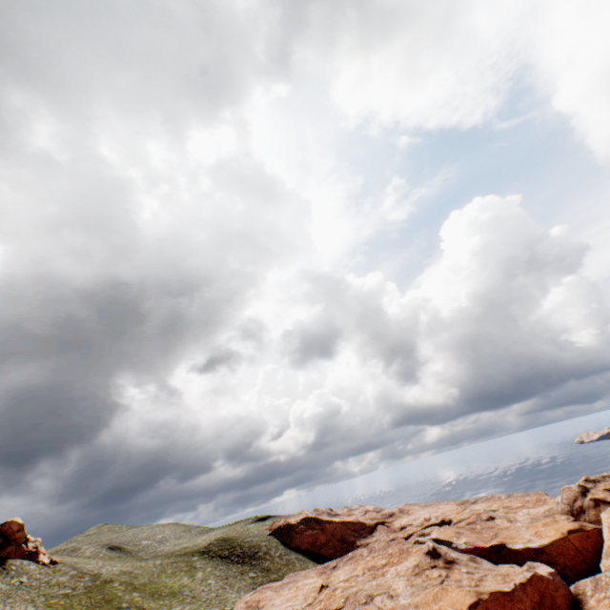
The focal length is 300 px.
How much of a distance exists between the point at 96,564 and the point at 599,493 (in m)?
104

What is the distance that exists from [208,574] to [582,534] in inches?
2569

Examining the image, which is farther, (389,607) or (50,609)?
(50,609)

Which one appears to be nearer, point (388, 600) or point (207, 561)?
point (388, 600)

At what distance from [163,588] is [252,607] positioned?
1790 cm

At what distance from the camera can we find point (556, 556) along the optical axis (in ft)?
157

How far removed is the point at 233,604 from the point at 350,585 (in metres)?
21.3

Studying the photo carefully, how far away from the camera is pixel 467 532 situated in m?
59.1

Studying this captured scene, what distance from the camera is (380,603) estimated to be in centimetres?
3862

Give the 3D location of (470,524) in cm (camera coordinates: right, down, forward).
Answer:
(3372, 4479, 6219)

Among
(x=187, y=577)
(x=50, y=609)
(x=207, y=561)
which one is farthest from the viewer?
(x=207, y=561)

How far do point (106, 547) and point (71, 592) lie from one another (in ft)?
111

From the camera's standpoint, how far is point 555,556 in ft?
157

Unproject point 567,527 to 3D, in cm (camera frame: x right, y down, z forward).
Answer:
(4364, 3699, 5069)

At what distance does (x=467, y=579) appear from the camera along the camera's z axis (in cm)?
4212

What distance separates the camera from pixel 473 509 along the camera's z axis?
69000 millimetres

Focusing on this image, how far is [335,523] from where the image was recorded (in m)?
72.7

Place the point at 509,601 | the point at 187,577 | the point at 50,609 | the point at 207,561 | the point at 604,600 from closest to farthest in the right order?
the point at 509,601 → the point at 604,600 → the point at 50,609 → the point at 187,577 → the point at 207,561

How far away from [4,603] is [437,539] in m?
71.0

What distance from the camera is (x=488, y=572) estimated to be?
144ft

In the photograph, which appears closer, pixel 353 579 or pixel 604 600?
pixel 604 600

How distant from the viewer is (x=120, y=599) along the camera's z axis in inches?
1973

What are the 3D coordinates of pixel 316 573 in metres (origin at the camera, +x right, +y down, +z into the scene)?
(2.15, 48.47, 55.09)
